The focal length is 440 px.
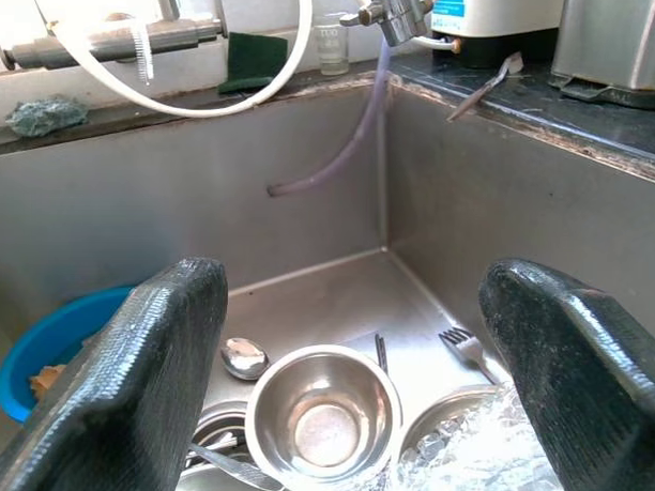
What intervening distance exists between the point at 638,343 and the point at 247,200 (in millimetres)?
452

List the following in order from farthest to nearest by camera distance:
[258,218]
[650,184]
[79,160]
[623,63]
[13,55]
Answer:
[258,218] → [79,160] → [13,55] → [623,63] → [650,184]

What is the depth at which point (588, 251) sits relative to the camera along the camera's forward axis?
0.898 ft

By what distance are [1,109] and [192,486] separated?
0.38 m

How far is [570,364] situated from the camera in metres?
0.07

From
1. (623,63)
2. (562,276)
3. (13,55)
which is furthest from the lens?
(13,55)

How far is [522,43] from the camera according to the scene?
0.40 m

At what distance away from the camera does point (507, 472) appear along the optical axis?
10.6 centimetres

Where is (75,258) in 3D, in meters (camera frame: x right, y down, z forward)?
(-0.269, 0.014, 0.452)

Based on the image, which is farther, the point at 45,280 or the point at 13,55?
the point at 45,280

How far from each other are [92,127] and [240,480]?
0.34 m

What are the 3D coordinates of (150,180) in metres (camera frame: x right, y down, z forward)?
(-0.184, -0.068, 0.440)

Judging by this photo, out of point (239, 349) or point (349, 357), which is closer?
point (349, 357)

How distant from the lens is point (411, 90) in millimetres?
419

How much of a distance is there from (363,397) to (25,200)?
37.2 centimetres

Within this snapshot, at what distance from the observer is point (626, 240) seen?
0.25 metres

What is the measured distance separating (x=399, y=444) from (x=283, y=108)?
0.34 metres

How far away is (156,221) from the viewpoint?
0.46 meters

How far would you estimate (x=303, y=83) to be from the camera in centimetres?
45.7

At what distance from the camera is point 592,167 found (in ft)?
0.84

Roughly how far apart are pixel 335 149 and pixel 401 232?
0.13 m

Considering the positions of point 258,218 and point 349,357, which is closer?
point 349,357

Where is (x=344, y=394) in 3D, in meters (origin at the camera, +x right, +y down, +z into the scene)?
(0.015, 0.137, 0.395)
